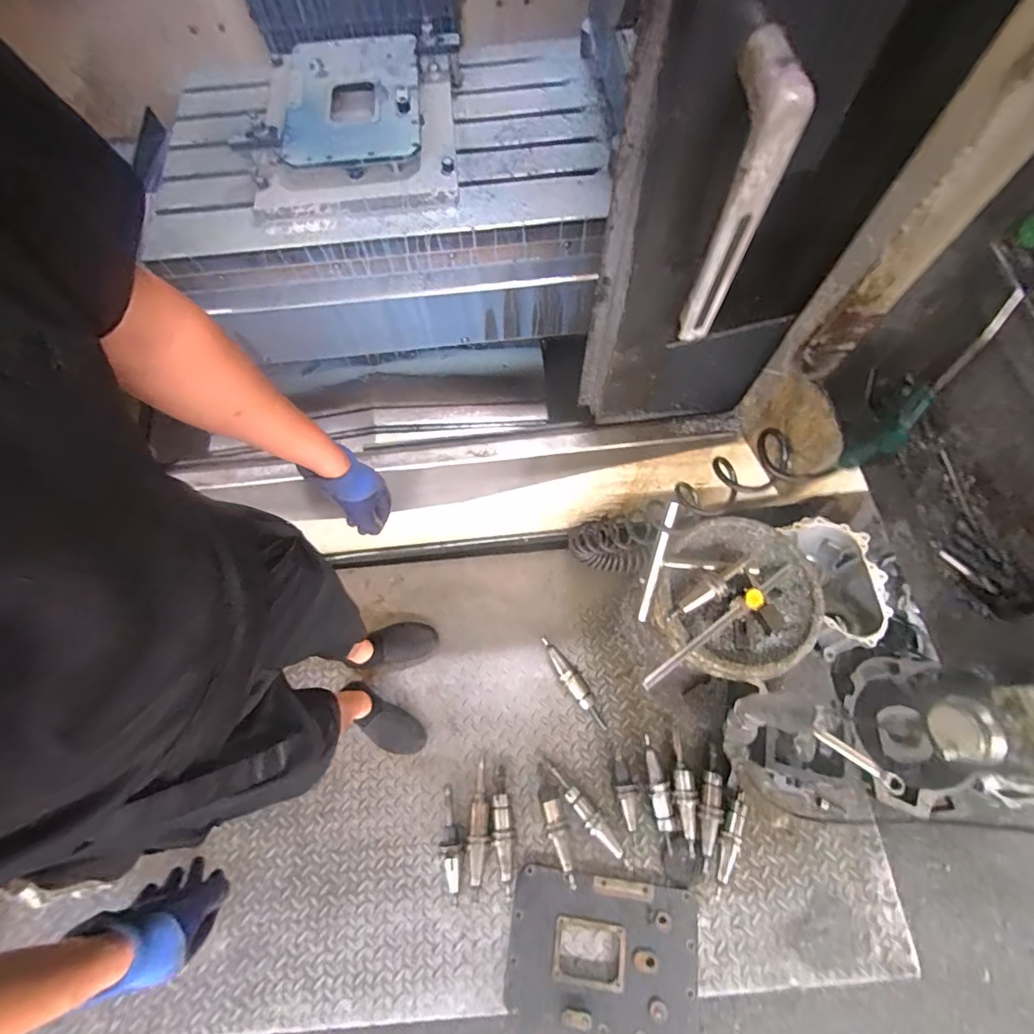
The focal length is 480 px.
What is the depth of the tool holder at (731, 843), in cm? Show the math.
Edges: (739, 789), (720, 896)
Actual size ≈ 24.0 cm
Apparent size = √((739 − 720)² + (896 − 789)²) = 109 px
Distance from the camera = focal length × actual size ÷ apparent size = 480 × 24.0 ÷ 109 = 105.7 cm
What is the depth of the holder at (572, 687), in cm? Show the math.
Edges: (541, 640), (607, 727)
Actual size ≈ 26.9 cm
Apparent size = √((607 − 541)² + (727 − 640)²) = 109 px
Distance from the camera = focal length × actual size ÷ apparent size = 480 × 26.9 ÷ 109 = 118.5 cm
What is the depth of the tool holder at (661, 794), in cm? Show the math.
Edges: (647, 734), (671, 853)
Actual size ≈ 27.4 cm
Apparent size = √((671 − 647)² + (853 − 734)²) = 121 px
Distance from the camera = focal length × actual size ÷ apparent size = 480 × 27.4 ÷ 121 = 108.7 cm
